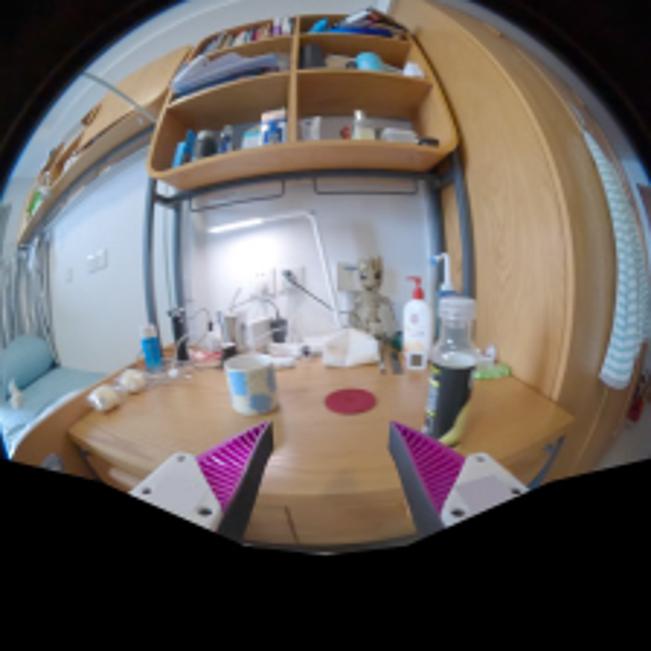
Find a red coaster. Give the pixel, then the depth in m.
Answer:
[350,402], 0.430 m

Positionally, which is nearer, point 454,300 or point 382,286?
point 454,300

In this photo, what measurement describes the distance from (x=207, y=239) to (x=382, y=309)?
0.619 meters

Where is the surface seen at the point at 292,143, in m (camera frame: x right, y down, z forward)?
(-0.080, -0.410, 0.467)

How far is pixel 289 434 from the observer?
341mm

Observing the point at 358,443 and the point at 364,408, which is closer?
the point at 358,443

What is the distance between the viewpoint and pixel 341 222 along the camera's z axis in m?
0.758

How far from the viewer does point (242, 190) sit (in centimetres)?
69.8

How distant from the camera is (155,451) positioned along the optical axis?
266mm

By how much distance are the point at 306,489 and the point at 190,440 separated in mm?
199

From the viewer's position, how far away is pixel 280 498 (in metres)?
0.225

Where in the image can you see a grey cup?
(254, 385)

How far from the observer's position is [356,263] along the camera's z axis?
78.4cm

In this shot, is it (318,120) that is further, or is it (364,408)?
(318,120)

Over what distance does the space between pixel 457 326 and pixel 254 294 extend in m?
0.664

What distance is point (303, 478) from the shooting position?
0.832 feet

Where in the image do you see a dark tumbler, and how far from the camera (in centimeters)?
[454,387], 25.8 centimeters

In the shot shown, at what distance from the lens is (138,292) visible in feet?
2.547

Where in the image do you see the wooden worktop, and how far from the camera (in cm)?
[321,437], 33.5 cm

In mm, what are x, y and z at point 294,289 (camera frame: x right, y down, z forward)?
(-101, -110, 792)

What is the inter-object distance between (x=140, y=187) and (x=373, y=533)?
1.243 metres
